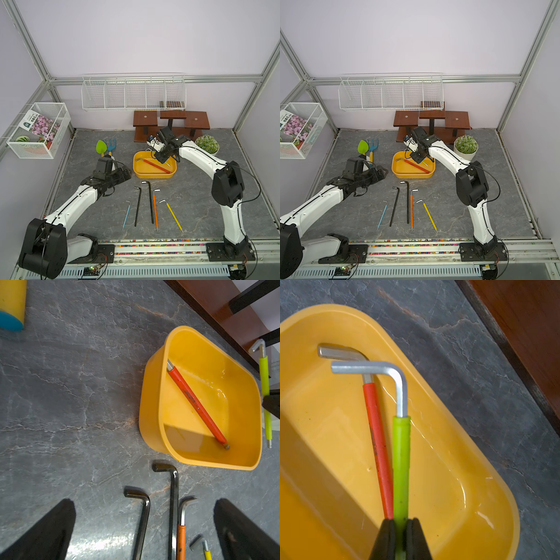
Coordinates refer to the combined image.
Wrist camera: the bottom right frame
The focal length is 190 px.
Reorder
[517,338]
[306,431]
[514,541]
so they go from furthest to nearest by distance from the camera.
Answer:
[517,338] > [306,431] > [514,541]

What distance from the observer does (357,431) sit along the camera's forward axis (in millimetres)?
189

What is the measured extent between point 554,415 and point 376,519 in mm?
228

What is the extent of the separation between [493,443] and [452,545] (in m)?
0.114

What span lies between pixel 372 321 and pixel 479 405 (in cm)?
14.6

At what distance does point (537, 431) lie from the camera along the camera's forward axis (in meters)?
0.241

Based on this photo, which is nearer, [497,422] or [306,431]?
[306,431]

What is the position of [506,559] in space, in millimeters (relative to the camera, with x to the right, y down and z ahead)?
(66, 102, 151)

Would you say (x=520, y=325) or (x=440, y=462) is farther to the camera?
(x=520, y=325)

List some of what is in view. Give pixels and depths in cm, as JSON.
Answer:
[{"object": "green-sleeved hex key", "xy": [400, 465], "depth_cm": 7.6}]

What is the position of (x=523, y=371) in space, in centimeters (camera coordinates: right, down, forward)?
(11.5, -5.0, 23.0)

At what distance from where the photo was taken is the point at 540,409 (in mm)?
243

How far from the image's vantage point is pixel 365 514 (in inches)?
7.31

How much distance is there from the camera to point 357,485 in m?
0.186

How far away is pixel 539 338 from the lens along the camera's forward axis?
0.231m

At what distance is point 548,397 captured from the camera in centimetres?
22.9

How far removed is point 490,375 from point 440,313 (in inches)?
3.44

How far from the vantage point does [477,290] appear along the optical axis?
8.56 inches
